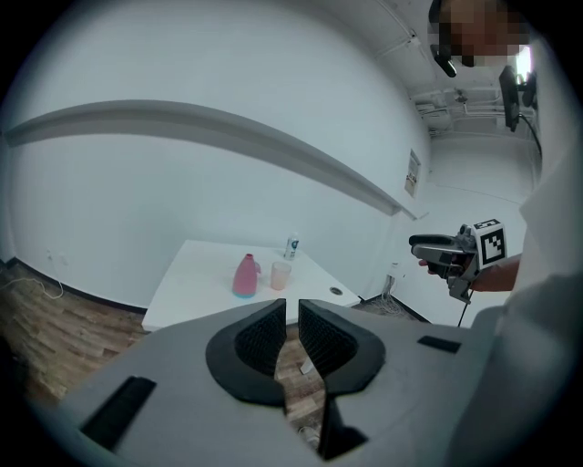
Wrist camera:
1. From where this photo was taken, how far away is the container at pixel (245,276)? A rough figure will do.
17 inches
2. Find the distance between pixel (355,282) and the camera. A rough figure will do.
64 inches
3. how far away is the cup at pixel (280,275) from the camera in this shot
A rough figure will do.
20 inches
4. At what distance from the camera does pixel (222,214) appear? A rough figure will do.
31 inches
